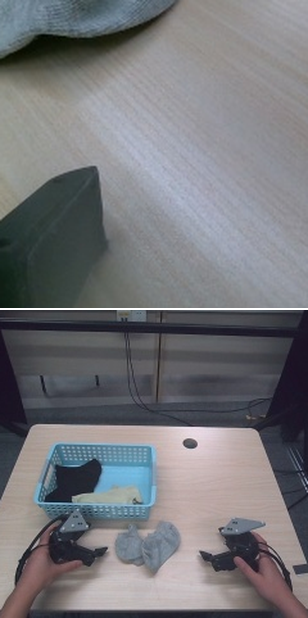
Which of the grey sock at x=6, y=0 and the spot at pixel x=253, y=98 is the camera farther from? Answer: grey sock at x=6, y=0
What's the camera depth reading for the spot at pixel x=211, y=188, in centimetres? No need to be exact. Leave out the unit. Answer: 11
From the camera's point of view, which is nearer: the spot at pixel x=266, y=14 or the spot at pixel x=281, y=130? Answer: spot at pixel x=281, y=130
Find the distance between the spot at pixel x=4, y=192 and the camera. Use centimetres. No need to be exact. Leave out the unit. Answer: 12
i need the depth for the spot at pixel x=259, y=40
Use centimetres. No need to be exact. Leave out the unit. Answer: 13
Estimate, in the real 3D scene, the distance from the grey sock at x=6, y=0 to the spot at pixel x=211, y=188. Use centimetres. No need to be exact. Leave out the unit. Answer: 12
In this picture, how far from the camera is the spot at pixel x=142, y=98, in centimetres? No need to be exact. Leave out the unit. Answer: 13
